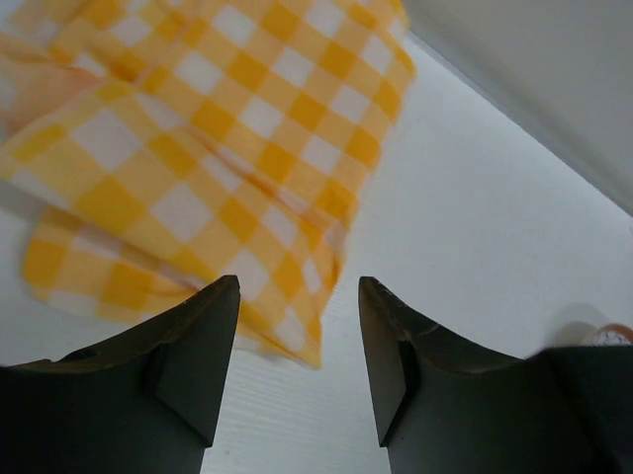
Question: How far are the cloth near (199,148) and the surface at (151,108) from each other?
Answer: 35 millimetres

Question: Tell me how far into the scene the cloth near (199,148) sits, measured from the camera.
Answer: 246 millimetres

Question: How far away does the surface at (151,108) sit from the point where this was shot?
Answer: 228 millimetres

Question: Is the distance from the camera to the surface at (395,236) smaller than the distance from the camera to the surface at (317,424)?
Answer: no

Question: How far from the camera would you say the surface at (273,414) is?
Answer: 278 millimetres

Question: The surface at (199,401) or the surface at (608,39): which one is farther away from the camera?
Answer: the surface at (608,39)

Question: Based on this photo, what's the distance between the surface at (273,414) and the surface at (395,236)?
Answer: 184 millimetres

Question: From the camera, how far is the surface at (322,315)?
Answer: 312 millimetres

